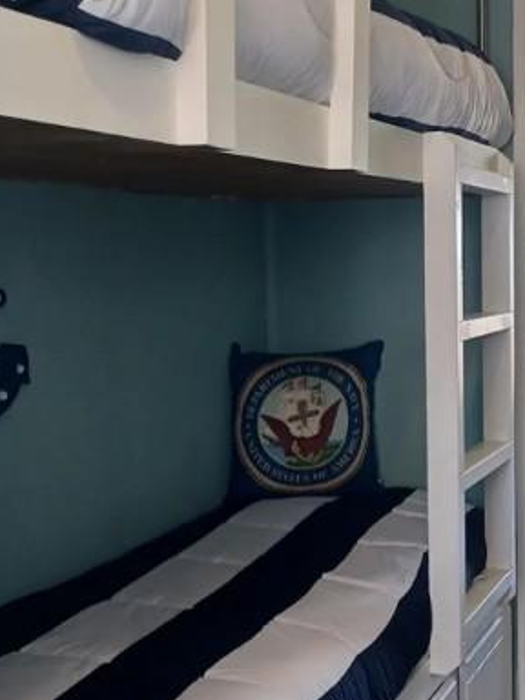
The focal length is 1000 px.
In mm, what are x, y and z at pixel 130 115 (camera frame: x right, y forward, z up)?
(-132, 1036, 237)

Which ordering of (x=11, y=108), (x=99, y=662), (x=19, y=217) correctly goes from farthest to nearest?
(x=19, y=217) > (x=99, y=662) > (x=11, y=108)

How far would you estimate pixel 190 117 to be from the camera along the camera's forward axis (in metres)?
1.10

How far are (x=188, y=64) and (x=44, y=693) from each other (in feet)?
2.79

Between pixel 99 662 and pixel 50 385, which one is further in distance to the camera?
pixel 50 385

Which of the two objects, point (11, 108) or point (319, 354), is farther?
point (319, 354)

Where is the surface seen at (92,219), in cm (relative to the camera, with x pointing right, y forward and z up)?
(-34, 206, 26)

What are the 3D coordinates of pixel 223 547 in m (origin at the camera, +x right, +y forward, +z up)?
(-0.08, 2.05, -0.40)

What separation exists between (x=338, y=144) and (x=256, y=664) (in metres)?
0.76

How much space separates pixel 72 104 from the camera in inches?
37.8

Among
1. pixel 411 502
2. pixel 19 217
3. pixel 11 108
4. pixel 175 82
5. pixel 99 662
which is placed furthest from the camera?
pixel 411 502

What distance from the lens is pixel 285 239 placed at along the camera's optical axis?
2.60 metres

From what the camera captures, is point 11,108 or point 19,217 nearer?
point 11,108

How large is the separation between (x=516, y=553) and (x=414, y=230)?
800mm

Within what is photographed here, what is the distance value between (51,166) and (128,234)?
1.99ft

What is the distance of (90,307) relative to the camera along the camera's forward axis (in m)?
2.05

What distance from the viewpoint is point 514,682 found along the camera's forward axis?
2300 millimetres

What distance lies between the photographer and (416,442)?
8.04 feet

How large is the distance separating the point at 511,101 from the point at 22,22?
153 cm

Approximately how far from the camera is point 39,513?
190 cm

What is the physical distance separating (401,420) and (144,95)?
155cm

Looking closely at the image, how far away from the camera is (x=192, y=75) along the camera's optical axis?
1.09 metres

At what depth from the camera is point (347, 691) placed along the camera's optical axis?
1451 mm
